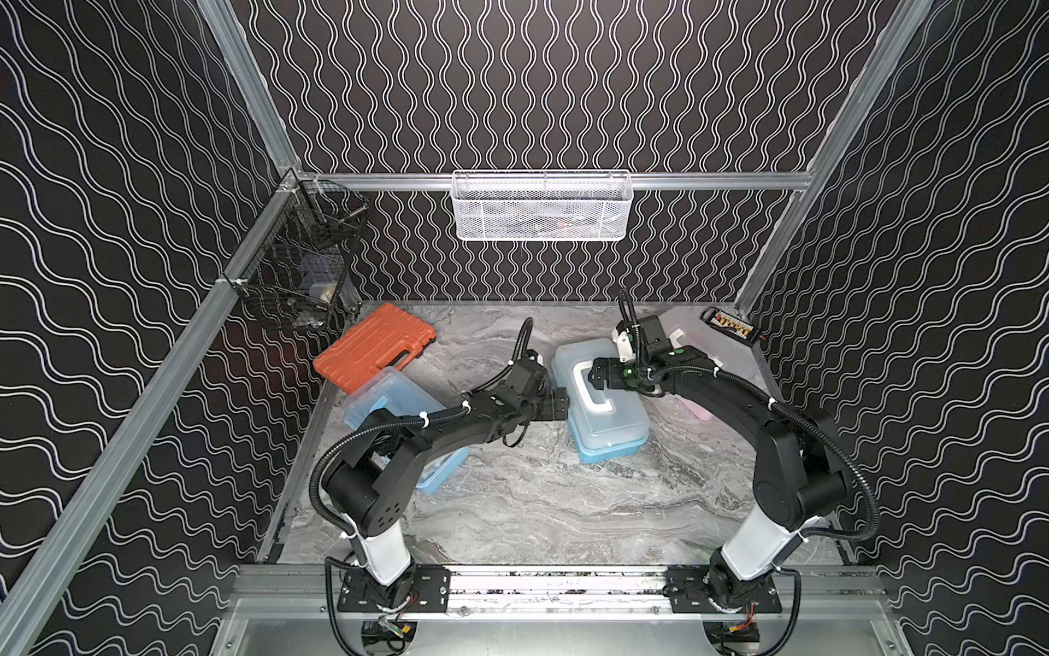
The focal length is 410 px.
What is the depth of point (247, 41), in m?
0.75
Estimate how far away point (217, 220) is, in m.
0.72
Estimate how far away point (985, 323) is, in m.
0.58
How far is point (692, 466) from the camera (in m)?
0.91
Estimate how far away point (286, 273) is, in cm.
93.9
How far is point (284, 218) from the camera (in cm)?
85.5
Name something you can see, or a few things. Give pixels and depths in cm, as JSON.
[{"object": "black bit set case", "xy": [724, 322], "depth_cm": 115.6}]
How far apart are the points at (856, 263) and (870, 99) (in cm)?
31.6
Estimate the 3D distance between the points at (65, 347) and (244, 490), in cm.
86.5
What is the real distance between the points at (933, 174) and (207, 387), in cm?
125.7
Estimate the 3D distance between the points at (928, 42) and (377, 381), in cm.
120.3
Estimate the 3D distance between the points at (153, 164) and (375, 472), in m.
0.55
